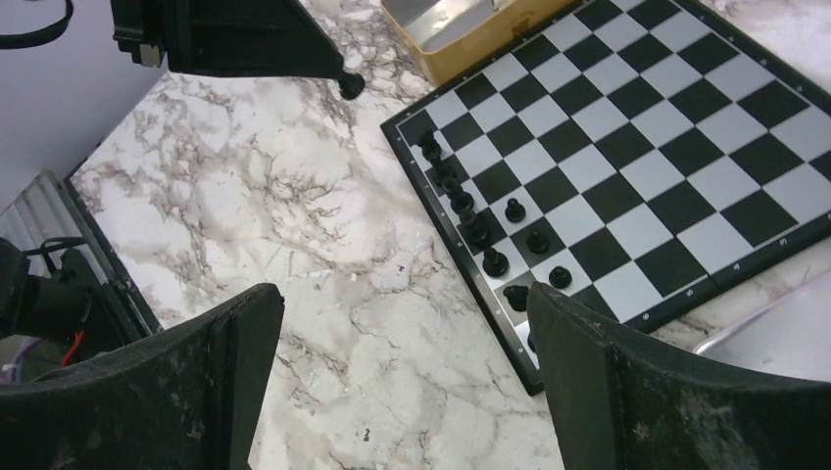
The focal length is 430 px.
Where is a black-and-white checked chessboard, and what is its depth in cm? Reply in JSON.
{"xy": [633, 121], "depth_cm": 33.1}
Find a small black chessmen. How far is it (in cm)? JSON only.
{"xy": [494, 264], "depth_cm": 31.8}
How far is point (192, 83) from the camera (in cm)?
58.8
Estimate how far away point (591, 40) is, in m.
0.37
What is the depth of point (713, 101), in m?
0.32
